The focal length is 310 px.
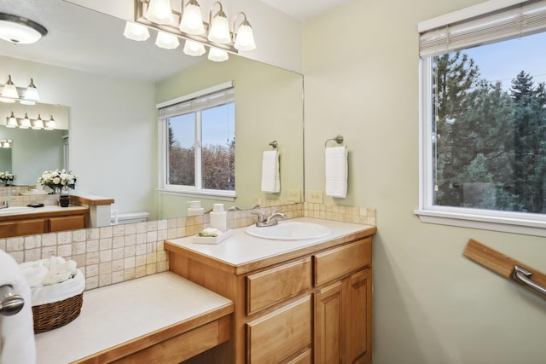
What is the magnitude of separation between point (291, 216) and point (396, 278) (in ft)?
2.60

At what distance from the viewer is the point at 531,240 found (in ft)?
4.64

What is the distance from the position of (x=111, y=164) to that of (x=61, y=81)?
0.40 metres

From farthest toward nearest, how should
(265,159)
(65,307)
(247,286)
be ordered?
1. (265,159)
2. (247,286)
3. (65,307)

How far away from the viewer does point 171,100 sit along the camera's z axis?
170 centimetres

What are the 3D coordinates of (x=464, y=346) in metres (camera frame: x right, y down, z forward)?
(1.01, 0.86, 1.62)

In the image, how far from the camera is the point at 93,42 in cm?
140

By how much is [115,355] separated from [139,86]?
47.9 inches

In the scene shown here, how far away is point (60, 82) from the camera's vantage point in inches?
52.3

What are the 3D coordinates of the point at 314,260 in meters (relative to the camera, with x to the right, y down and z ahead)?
(0.20, 0.38, 1.51)

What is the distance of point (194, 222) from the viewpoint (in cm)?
170

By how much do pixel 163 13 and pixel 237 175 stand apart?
0.99 metres

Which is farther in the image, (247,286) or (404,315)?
(404,315)

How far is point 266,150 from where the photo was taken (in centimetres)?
222

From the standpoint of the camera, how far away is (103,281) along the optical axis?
52.6 inches

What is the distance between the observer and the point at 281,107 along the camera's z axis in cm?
228

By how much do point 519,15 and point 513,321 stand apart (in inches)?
56.6

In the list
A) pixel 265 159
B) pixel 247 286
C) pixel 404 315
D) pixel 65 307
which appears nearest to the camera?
pixel 65 307

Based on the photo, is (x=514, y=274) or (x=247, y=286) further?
(x=514, y=274)

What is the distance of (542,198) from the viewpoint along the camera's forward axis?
1.44 m

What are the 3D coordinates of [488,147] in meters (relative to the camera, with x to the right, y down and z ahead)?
(1.11, -0.18, 1.59)

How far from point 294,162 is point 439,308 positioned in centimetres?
129

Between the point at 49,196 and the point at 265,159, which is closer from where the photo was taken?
the point at 49,196
